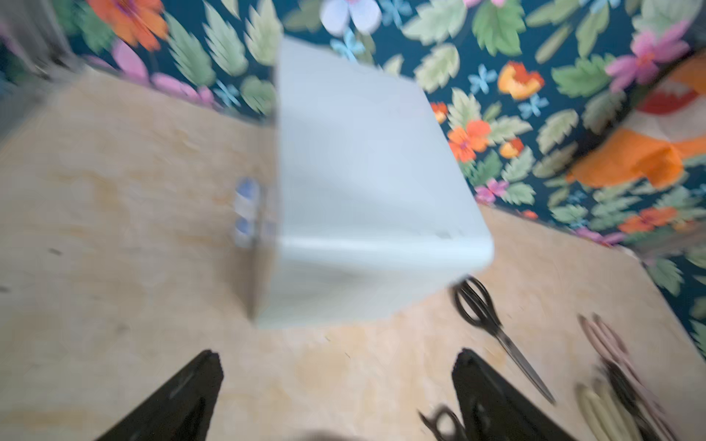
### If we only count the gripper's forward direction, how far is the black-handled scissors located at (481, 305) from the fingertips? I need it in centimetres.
18.8

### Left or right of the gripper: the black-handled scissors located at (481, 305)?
right

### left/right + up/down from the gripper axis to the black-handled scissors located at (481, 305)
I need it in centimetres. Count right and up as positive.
[19.2, -15.9]

